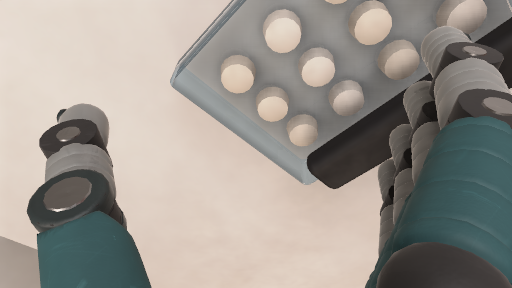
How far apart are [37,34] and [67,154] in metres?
0.257

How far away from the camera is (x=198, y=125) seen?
366 millimetres

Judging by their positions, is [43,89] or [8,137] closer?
[43,89]

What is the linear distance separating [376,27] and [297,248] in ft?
1.272

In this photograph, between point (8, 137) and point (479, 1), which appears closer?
point (479, 1)

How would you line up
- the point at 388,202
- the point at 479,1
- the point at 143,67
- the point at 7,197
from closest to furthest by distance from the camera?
1. the point at 388,202
2. the point at 479,1
3. the point at 143,67
4. the point at 7,197

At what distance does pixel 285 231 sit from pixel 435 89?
43.4 centimetres

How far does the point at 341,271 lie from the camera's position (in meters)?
0.586

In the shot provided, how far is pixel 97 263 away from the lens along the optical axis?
77 mm

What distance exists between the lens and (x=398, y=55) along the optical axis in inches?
11.28

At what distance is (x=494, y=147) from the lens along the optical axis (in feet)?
0.201

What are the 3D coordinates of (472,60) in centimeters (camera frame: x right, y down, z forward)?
(6.4, -2.5, 9.2)

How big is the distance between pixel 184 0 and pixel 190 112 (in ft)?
0.394

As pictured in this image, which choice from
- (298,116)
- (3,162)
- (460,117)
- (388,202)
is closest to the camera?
(460,117)

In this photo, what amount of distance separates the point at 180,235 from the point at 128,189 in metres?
0.125

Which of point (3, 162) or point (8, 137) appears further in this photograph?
point (3, 162)

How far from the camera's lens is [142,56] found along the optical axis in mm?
311

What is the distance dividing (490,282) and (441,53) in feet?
0.286

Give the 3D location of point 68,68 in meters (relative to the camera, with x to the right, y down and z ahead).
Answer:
(-0.191, -0.077, 0.319)

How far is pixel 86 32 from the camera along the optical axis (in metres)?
0.295

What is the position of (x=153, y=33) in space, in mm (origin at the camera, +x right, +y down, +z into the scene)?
(-97, -105, 296)

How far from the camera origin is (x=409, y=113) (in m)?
0.127

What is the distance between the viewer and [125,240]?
3.48 inches
